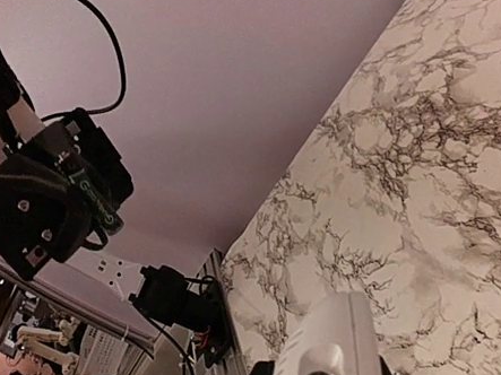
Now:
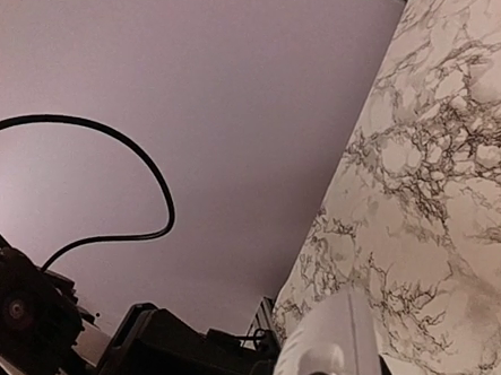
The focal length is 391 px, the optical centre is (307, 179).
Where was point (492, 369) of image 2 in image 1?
[428, 335]
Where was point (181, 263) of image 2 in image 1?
[142, 202]
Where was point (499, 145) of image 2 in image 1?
[466, 141]
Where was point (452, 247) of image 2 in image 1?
[408, 224]
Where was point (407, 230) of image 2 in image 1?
[367, 203]
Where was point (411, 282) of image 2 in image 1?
[363, 250]
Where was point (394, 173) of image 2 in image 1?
[363, 150]
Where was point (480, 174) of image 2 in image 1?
[444, 164]
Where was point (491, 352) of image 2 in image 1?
[429, 320]
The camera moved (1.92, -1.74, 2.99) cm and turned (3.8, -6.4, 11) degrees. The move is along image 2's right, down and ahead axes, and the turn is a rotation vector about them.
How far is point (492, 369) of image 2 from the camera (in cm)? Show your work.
Same point in image 1: (428, 335)
Lens distortion: too large to triangulate
Depth by eye ≈ 24.2 cm
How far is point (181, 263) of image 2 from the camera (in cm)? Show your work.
Same point in image 1: (142, 202)
Lens distortion: too large to triangulate
Depth by eye ≈ 74.4 cm
